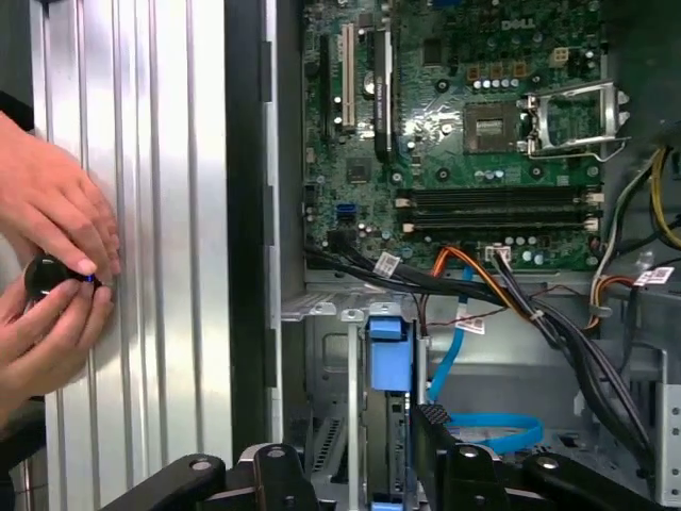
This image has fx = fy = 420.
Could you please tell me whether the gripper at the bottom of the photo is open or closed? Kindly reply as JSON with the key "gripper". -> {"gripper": "open"}
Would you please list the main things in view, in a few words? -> Hands, ribbed metal surface, green circuit board, cables, metal case, black gripper
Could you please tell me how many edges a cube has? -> 12 edges
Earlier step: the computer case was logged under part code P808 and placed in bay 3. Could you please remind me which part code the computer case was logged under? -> P808
The ribbed aluminium table at x=160, y=213: more than 29 centimeters from the lens or not? Yes or no? -> yes
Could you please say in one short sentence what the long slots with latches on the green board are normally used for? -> They normally hold a computer's memory modules.
